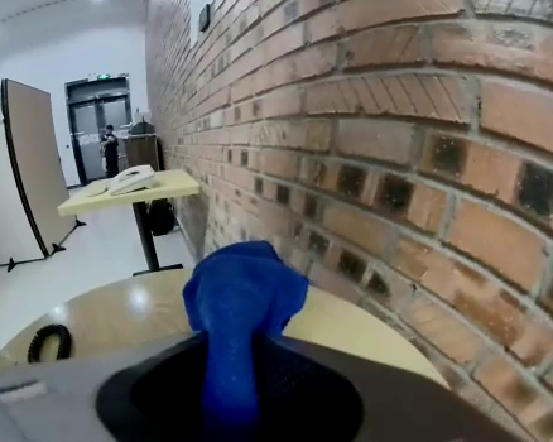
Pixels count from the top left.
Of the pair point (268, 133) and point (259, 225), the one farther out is point (259, 225).
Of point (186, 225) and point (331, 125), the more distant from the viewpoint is point (186, 225).
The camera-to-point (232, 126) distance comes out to 0.53 metres.
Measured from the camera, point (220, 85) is 0.55 metres away.
